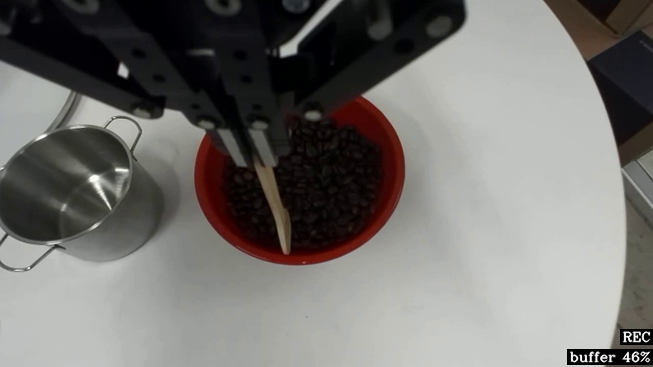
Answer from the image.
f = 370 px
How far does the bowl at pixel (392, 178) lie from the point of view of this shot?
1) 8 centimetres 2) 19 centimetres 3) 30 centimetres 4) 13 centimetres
3)
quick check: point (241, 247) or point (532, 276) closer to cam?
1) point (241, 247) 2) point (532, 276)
1)
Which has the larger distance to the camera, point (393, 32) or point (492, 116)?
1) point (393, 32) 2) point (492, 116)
2)
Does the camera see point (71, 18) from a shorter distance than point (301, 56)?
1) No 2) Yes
2)
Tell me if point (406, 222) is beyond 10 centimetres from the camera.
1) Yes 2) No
1)
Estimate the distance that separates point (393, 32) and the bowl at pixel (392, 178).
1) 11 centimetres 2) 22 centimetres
2)
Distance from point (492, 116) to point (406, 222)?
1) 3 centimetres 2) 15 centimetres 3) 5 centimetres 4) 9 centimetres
2)
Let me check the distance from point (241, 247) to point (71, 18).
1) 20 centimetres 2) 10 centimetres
1)
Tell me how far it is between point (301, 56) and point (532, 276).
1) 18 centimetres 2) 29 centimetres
2)
